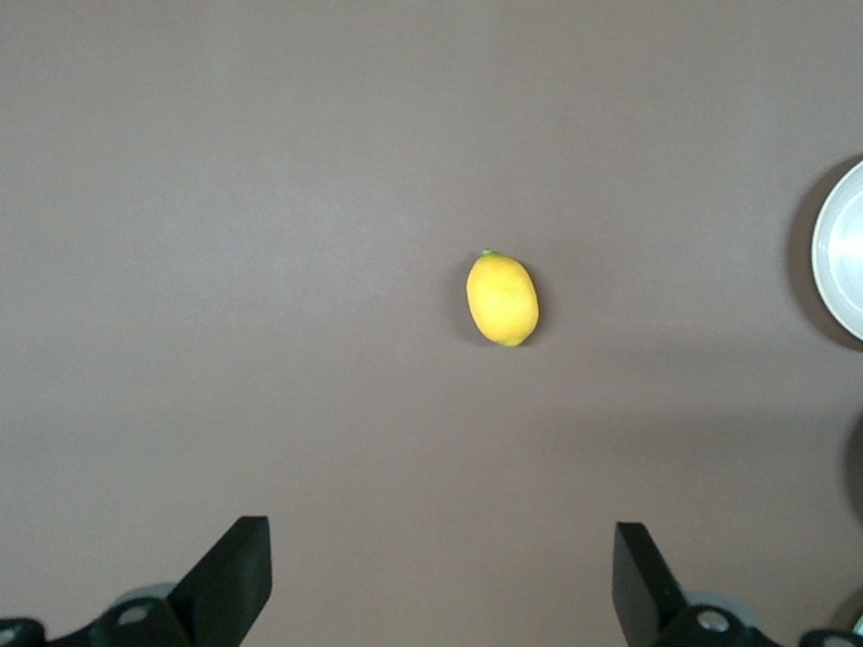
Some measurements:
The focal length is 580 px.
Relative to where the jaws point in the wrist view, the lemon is 5.6 centimetres up.
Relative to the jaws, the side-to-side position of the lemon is 3.0 centimetres right.
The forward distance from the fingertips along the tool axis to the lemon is 36.2 centimetres.
